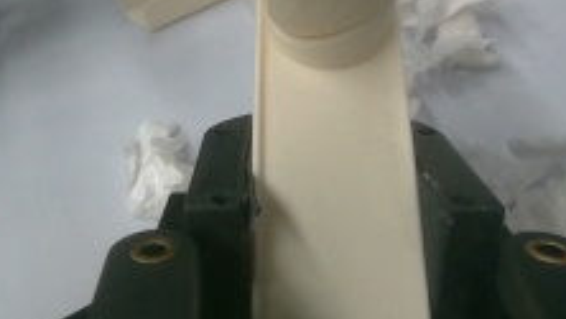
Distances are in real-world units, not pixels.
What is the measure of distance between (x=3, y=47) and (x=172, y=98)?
0.502 ft

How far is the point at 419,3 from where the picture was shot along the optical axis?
10.12 inches

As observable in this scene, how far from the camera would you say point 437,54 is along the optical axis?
10.36 inches

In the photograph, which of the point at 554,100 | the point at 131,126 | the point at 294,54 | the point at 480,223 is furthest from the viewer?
the point at 131,126

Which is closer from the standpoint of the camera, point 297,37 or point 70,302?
point 297,37

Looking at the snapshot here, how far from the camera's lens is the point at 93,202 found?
0.279 meters

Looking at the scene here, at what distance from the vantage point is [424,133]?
106mm

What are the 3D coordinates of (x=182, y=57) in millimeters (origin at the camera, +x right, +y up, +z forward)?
(-58, 59, 317)

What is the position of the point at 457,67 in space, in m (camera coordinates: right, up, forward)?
(0.083, 0.044, 0.266)

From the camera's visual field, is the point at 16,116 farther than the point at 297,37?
Yes

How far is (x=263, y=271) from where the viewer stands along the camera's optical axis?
0.084 metres

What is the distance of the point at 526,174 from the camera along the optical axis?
0.710ft

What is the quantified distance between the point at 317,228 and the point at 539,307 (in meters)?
0.033

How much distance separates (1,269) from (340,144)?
24.0cm

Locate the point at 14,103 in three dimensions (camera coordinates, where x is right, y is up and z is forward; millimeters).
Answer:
(-167, 35, 336)

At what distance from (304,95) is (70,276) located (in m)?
0.204

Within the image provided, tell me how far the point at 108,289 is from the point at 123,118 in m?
0.251

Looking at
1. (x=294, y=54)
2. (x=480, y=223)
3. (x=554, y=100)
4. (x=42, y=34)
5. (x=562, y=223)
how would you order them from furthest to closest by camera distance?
(x=42, y=34) > (x=554, y=100) > (x=562, y=223) > (x=294, y=54) > (x=480, y=223)

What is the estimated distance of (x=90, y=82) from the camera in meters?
0.326

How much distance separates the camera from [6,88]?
1.134ft

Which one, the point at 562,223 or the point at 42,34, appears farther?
the point at 42,34

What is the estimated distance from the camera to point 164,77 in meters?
0.313
